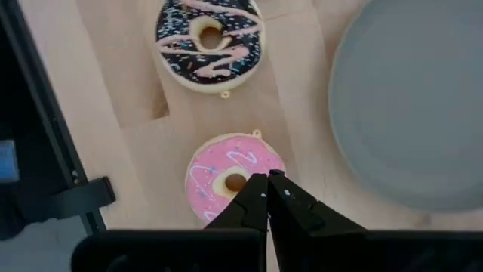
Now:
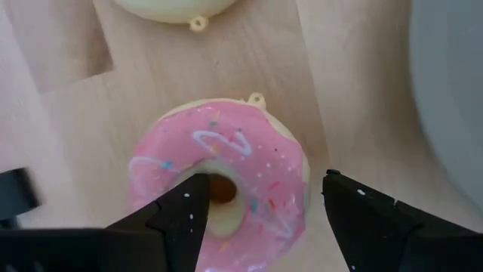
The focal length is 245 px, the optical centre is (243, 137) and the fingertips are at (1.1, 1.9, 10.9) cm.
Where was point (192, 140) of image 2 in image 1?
[226, 156]
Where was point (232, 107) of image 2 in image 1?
[246, 138]
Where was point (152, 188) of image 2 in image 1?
[204, 182]
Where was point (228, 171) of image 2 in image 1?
[244, 172]
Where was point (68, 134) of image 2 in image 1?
[138, 154]
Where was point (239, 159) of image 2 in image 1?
[250, 165]
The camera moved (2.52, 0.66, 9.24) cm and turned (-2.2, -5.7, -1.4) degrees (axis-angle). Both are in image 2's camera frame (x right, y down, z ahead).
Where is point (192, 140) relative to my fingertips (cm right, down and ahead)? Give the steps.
Same point in image 1: (226, 156)
Lens distortion: small
Without the rotation = (226, 156) rotated by (2.2, 5.7, 1.4) degrees = (250, 146)
Shift in x = 250 - 192 = 58 px
Pixels from centre = 250 - 243 = 7 px
Depth = (focal length · move right - pixels from centre · move ahead) / shift = (245 · 2.52 - 7 · 9.24) / 58 = (617.4 - 64.68) / 58 = 552.72 / 58 = 9.5 cm
Right of the camera = (x - centre x) · depth / focal length = (192 - 243) · 9.5 / 245 = -2.0 cm
Down from the camera = (y - centre y) · depth / focal length = (140 - 137) · 9.5 / 245 = 0.1 cm
From the fingertips = (right, down, depth) - fingertips = (-2.0, 0.1, 9.5) - (1.1, 1.9, 10.9) = (-3.1, -1.8, -1.4) cm
Between the fingers? no
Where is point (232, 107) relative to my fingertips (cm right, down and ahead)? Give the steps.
Same point in image 1: (246, 138)
Lens distortion: small
Without the rotation = (246, 138) rotated by (2.2, 5.7, 1.4) degrees = (271, 129)
Shift in x = 271 - 232 = 39 px
Pixels from centre = 271 - 243 = 28 px
Depth = (focal length · move right - pixels from centre · move ahead) / shift = (245 · 2.52 - 28 · 9.24) / 39 = (617.4 - 258.72) / 39 = 358.68 / 39 = 9.2 cm
Right of the camera = (x - centre x) · depth / focal length = (232 - 243) · 9.2 / 245 = -0.4 cm
Down from the camera = (y - centre y) · depth / focal length = (107 - 137) · 9.2 / 245 = -1.1 cm
From the fingertips = (right, down, depth) - fingertips = (-0.4, -1.1, 9.2) - (1.1, 1.9, 10.9) = (-1.5, -3.0, -1.7) cm
Between the fingers? no
